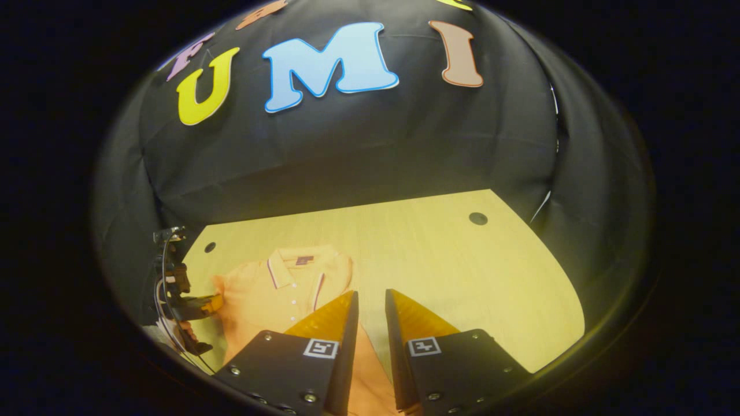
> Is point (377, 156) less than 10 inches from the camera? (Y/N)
N
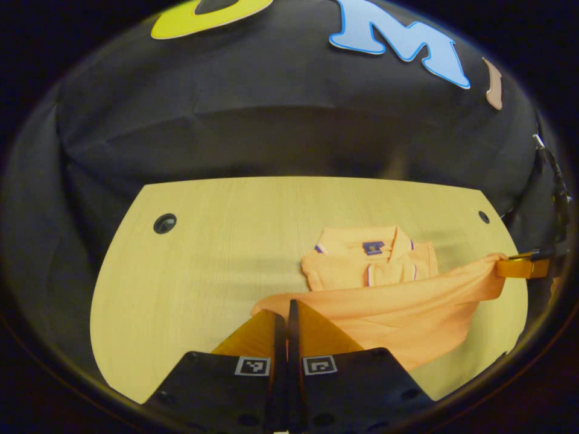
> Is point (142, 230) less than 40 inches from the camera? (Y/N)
Y
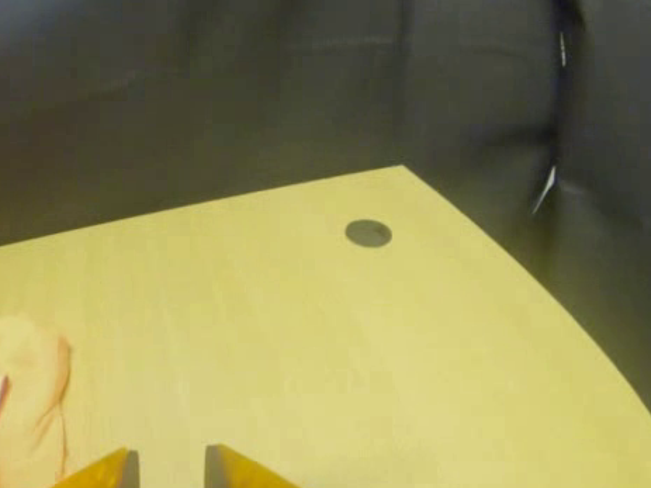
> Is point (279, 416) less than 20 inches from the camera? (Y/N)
Y
